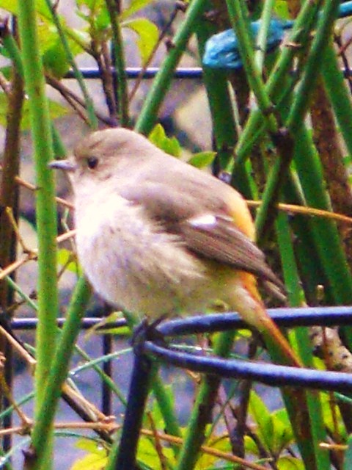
(1) What's the small bird at column 165, row 233's width? Reply in plain English.
Solution: 61 mm wide.
(2) Looking at this photo, what's the depth of the small bird at column 165, row 233? Reply in plain English.
Solution: I'd estimate 534 mm.
